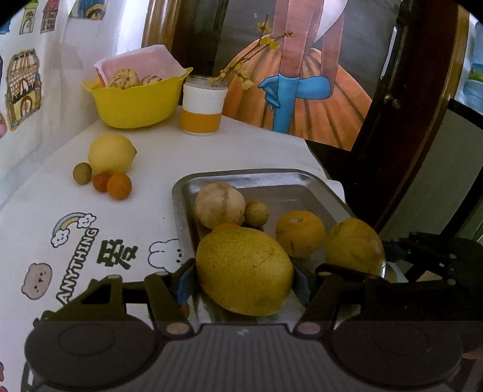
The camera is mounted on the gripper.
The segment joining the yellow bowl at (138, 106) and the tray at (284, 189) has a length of 27 cm.
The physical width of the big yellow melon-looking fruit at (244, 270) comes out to 6 cm.
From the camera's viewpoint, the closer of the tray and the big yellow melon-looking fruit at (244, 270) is the big yellow melon-looking fruit.
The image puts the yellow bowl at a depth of 31 cm.
